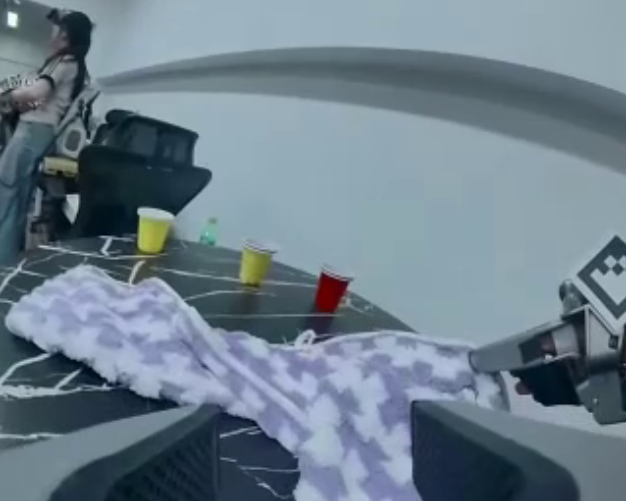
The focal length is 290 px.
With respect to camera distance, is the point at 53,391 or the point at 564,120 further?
the point at 564,120

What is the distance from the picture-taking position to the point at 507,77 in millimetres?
753

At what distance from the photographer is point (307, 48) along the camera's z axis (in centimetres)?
109.3

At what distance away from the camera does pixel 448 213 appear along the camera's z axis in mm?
914

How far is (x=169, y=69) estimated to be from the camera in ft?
5.992

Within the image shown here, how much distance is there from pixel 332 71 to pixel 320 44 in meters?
0.137

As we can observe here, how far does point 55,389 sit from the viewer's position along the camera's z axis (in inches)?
7.60

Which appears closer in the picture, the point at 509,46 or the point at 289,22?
the point at 509,46

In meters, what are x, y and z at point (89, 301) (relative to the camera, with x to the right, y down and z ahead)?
(-0.264, 0.059, 0.296)

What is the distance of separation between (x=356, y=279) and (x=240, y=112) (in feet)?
3.538

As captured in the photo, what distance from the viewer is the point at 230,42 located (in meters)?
1.368

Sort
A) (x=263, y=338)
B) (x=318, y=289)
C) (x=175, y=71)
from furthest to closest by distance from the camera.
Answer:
(x=175, y=71), (x=318, y=289), (x=263, y=338)

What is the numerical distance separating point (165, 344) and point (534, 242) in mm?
956

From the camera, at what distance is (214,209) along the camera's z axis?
1.566 metres

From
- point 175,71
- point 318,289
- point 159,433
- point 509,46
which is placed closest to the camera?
point 159,433

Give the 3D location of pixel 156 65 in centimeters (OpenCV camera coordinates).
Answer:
(-114.6, -136.8, 183.1)

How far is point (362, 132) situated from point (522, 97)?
57.9 cm

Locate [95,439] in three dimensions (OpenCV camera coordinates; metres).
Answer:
(-0.052, 0.044, 0.053)

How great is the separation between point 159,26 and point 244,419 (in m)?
2.787

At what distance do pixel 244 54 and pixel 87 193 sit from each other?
38.98 inches

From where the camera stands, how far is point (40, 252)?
1.321 ft

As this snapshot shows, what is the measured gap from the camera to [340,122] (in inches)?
45.23
